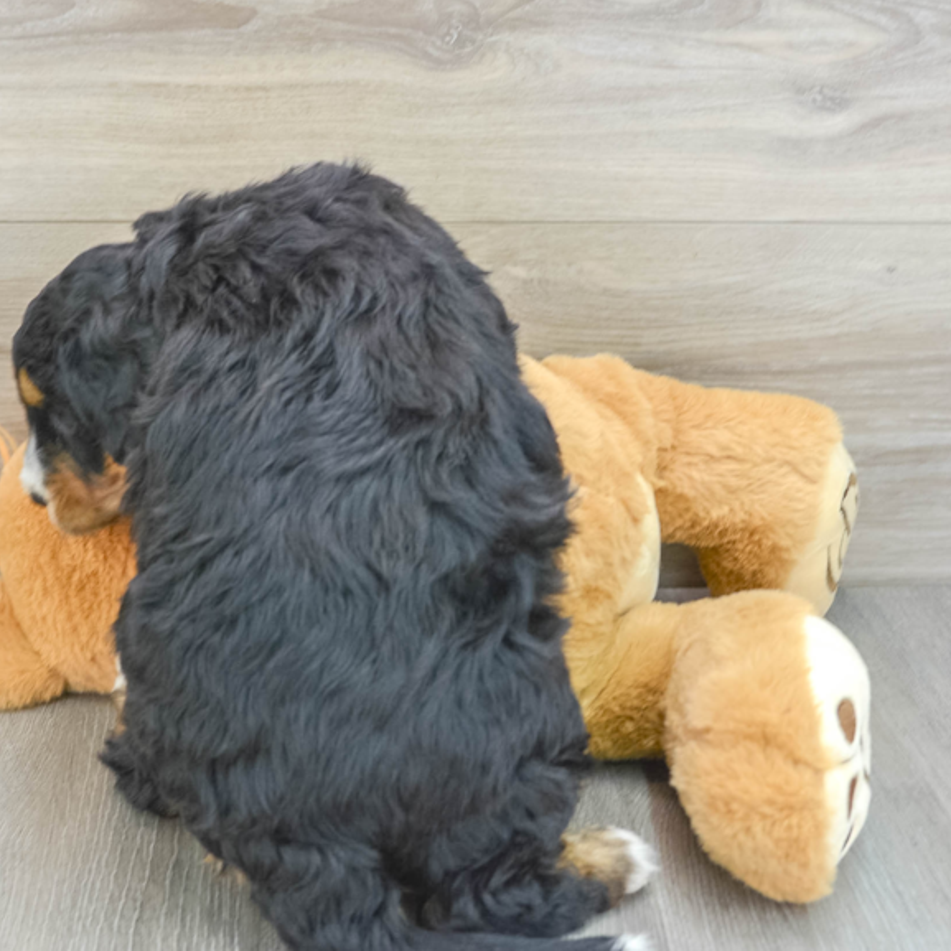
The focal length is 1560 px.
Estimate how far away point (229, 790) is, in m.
0.534
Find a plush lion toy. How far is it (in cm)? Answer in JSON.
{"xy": [622, 646], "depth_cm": 65.5}
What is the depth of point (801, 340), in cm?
75.0
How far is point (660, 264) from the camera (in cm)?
73.7
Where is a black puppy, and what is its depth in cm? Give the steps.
Position in the image: (330, 561)
Edges: (198, 198), (468, 943)
Span in the image = √((468 − 198)² + (943 − 198)²) = 792 px
Real span ≈ 27.2 cm
Depth = focal length × real span ÷ span in the image = 1560 × 27.2 ÷ 792 = 53.6 cm
